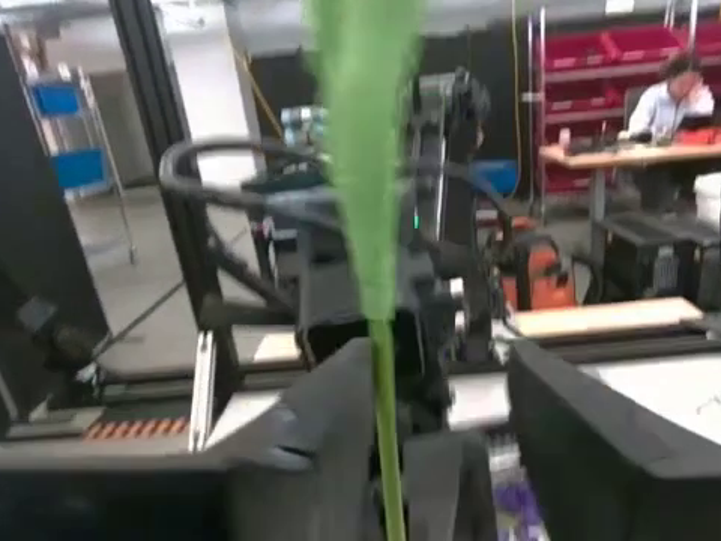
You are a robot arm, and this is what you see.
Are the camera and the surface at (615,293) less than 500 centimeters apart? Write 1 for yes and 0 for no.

1

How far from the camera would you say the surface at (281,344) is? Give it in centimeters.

84.5 centimeters.

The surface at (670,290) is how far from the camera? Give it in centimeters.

205.9 centimeters.

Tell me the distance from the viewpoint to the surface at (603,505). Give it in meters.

0.064 meters.

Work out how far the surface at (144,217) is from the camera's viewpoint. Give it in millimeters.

5166 millimeters.

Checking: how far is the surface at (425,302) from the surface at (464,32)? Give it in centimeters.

453.1 centimeters.

